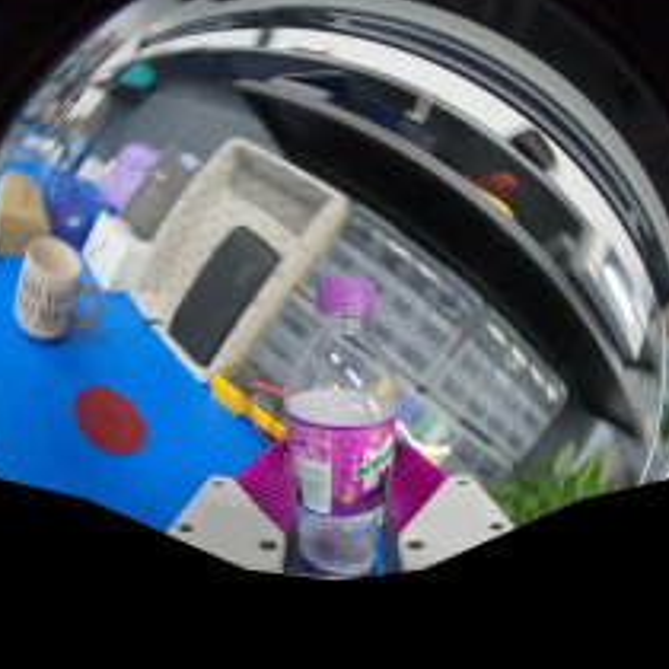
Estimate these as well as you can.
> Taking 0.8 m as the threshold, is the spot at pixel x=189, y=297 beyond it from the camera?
No.
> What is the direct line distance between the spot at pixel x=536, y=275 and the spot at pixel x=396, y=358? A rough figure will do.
I get 0.26 m.
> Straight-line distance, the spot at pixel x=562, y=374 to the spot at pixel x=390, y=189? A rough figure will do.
0.61 m
